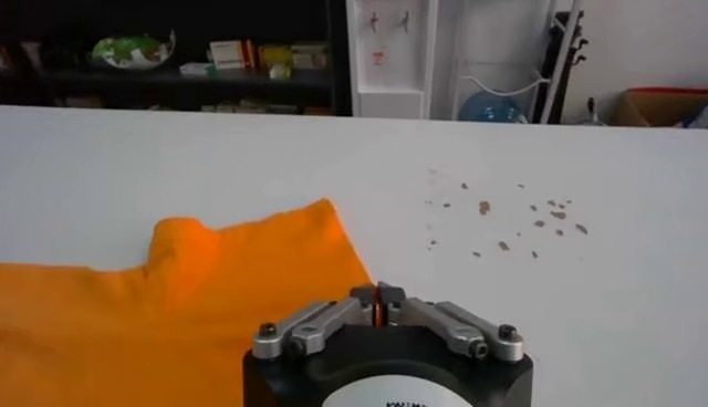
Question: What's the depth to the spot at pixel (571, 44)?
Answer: It's roughly 137.5 cm from the lens.

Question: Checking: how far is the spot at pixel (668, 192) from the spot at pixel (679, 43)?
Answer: My estimate is 165.8 cm.

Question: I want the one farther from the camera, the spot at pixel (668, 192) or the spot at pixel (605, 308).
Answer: The spot at pixel (668, 192).

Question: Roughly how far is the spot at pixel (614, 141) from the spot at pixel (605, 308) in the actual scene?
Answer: Just about 22.1 cm.

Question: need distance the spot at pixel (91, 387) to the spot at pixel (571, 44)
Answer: Looks like 168.0 cm.

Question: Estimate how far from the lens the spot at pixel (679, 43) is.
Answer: 143.3 cm.

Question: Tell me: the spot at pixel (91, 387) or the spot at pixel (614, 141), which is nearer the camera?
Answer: Pretty sure it's the spot at pixel (91, 387).

